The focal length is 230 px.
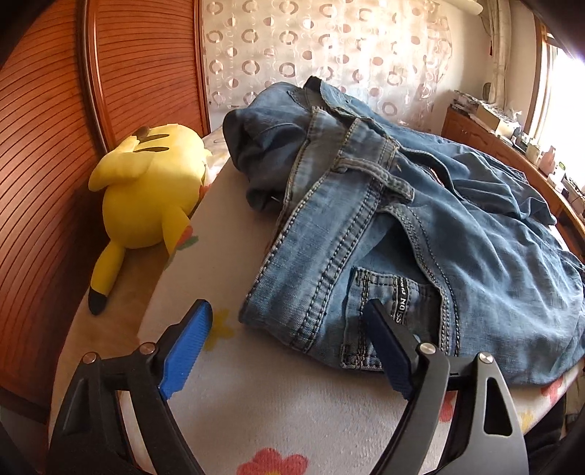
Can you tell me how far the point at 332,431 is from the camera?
7.9cm

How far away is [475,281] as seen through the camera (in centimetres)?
11.6

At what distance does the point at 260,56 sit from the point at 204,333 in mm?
2040

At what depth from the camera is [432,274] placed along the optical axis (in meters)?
0.124

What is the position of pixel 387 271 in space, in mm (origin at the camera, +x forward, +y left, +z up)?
(129, -62, -16)

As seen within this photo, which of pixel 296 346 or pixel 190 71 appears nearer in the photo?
pixel 296 346

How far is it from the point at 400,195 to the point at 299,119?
105 mm

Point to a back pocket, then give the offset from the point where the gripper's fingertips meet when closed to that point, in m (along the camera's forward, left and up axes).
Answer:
[419,311], offset (-0.019, -0.078, -0.003)

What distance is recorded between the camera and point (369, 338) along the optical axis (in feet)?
0.314

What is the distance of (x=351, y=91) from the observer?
1.535 meters

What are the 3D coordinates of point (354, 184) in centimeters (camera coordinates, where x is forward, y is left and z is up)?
(12.6, -4.0, 3.7)

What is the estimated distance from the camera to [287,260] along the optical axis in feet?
0.343

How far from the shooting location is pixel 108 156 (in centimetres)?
31.5

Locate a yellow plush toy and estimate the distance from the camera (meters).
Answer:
[146,194], 0.331 meters

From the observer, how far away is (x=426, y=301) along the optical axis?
0.115 meters

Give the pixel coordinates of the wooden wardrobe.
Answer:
(48,154)

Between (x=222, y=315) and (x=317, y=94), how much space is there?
29.3cm

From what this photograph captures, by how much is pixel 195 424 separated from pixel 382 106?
7.195 ft

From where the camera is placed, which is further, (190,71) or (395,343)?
(190,71)

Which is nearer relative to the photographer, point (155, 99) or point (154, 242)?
point (154, 242)
